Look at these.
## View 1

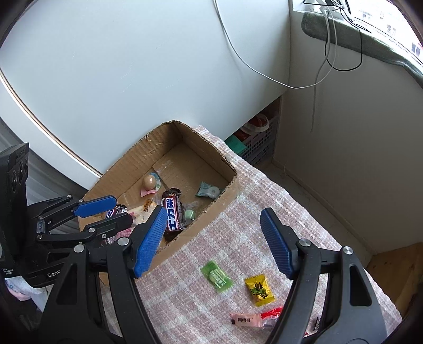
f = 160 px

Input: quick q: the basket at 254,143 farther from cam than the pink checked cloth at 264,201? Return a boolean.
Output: True
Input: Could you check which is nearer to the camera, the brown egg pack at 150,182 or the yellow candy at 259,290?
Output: The yellow candy is in front.
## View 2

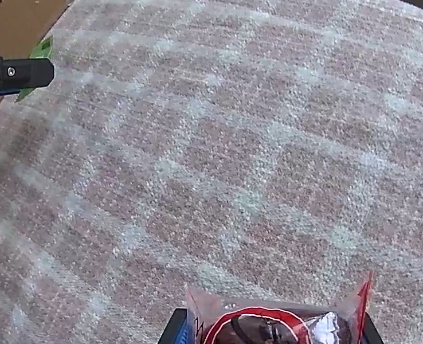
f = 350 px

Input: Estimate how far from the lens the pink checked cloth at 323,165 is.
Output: Around 16.2cm.
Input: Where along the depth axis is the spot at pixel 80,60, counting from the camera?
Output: 25.0cm, roughly.
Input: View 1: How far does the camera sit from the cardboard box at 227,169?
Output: Depth: 21.6cm.
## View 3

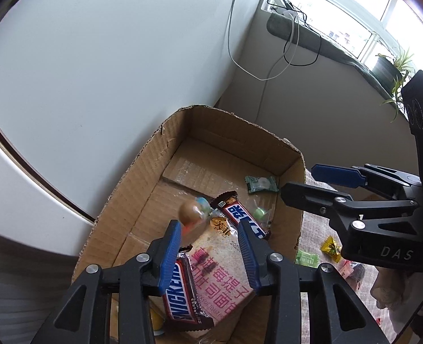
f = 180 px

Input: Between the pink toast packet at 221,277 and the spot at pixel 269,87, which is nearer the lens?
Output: The closer one is the pink toast packet at 221,277.
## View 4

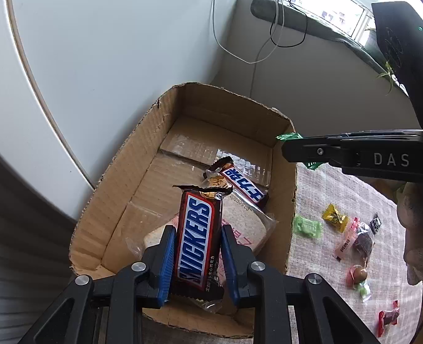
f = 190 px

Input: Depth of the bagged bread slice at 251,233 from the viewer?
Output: Approximately 16.2cm.
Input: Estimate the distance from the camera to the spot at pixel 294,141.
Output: The spot at pixel 294,141 sits about 13.9cm away.
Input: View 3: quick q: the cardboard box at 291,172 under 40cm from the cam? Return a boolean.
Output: True
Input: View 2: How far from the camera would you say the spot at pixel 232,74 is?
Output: About 19.9cm.
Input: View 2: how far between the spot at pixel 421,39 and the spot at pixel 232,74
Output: My estimate is 11.5cm.
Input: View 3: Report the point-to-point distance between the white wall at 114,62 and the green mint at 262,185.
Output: I get 21.8cm.
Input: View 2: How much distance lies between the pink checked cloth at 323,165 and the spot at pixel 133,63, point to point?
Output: About 14.4cm apart.
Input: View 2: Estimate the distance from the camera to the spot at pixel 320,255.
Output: Maybe 14.6cm.
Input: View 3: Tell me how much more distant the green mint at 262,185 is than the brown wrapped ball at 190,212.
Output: Approximately 6.1cm.
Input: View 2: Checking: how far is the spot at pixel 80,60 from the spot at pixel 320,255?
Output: I'd say 22.0cm.
